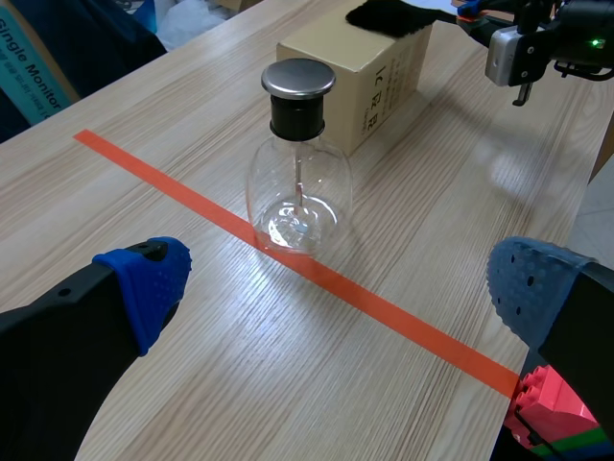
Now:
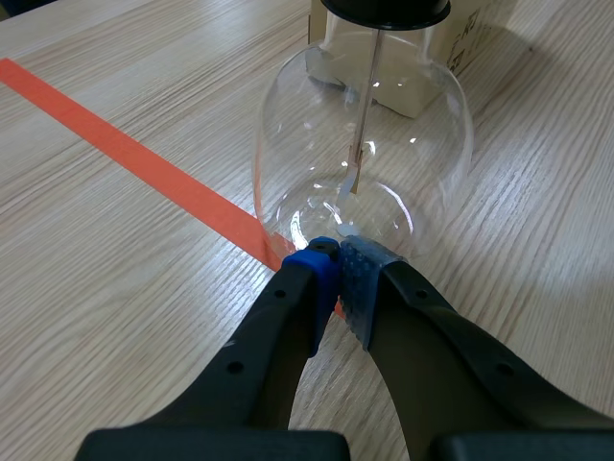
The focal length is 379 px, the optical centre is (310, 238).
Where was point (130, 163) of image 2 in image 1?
[175, 194]
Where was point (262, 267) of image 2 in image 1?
[253, 249]
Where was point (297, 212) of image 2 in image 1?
[273, 219]
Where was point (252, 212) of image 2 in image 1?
[247, 220]
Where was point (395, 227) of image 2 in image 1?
[329, 224]
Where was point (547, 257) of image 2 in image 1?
[414, 237]
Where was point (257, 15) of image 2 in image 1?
[247, 88]
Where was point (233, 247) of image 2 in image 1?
[237, 239]
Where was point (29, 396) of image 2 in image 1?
hidden
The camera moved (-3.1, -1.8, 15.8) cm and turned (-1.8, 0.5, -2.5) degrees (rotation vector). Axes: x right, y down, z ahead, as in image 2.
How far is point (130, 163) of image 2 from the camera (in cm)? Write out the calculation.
Same point in image 1: (175, 194)
Lens distortion: small
Without the rotation = (175, 194) rotated by (1.8, -0.5, 2.5) degrees = (173, 176)
Shift in x = 173 - 130 = 43 px
Pixels from centre = 173 - 310 = -137 px
Depth = (focal length * move right - pixels from centre * move ahead) / shift = (379 * (-3.1) - (-137) * 15.8) / 43 = (-1174.9 - (-2164.6)) / 43 = 989.7 / 43 = 23.0 cm
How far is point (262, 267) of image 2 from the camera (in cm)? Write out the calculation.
Same point in image 1: (253, 249)
Lens distortion: small
Without the rotation = (253, 249) rotated by (1.8, -0.5, 2.5) degrees = (249, 235)
Shift in y = 235 - 267 = -32 px
Pixels from centre = 235 - 238 = -3 px
Depth = (focal length * move down - pixels from centre * move ahead) / shift = (379 * (-1.8) - (-3) * 15.8) / (-32) = (-682.2 - (-47.4)) / (-32) = -634.8 / (-32) = 19.8 cm
